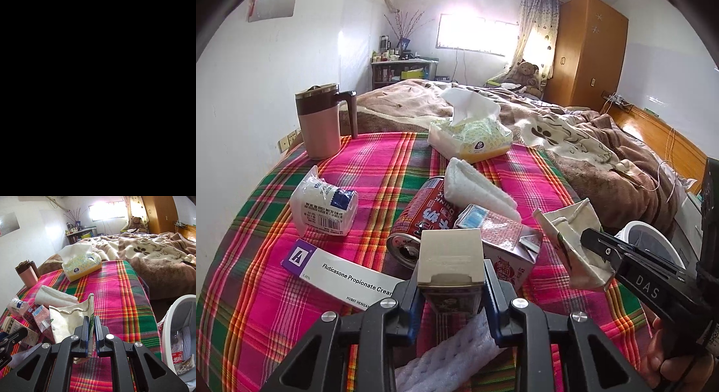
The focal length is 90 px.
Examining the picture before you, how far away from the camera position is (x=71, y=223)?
200.7cm

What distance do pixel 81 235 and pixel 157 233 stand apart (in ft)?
6.126

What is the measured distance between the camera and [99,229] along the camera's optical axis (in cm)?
211.3

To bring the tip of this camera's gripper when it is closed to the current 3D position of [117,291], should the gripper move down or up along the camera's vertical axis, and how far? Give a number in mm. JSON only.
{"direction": "up", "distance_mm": 47}

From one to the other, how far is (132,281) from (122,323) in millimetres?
137

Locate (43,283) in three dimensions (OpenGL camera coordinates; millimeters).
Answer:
(-246, 50, -364)

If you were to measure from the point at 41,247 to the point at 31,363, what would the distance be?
1817 millimetres

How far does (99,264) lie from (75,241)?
2299 millimetres

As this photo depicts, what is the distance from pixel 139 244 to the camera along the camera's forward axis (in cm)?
61.6

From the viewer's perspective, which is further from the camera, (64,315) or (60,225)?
(60,225)

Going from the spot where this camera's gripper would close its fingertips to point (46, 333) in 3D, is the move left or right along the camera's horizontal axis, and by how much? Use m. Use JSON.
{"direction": "left", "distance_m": 0.072}

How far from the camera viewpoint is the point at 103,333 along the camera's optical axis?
3.37 inches

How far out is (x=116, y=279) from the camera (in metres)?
0.270

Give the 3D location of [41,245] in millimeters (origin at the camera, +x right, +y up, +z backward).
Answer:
(-1001, 902, -1295)

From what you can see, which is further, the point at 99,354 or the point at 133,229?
the point at 133,229

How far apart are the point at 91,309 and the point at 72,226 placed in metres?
2.801

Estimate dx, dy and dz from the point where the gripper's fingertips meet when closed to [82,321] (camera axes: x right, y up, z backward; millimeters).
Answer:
(-11, 2, 4)

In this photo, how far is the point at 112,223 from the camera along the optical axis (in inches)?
77.03

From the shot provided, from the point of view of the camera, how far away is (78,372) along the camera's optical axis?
10.5 cm

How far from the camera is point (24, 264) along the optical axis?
12.45 inches

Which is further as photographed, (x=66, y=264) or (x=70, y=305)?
(x=66, y=264)

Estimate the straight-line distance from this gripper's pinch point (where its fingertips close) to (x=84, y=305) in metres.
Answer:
0.027

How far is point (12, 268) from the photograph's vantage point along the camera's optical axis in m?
0.830

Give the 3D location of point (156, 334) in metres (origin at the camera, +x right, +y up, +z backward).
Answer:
(0.104, -0.070, -0.129)

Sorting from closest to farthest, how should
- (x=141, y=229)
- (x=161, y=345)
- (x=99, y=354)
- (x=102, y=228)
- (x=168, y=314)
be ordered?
(x=99, y=354) < (x=161, y=345) < (x=168, y=314) < (x=141, y=229) < (x=102, y=228)

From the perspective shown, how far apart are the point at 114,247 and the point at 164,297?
54.3 cm

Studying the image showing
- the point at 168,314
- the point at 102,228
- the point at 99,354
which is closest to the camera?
the point at 99,354
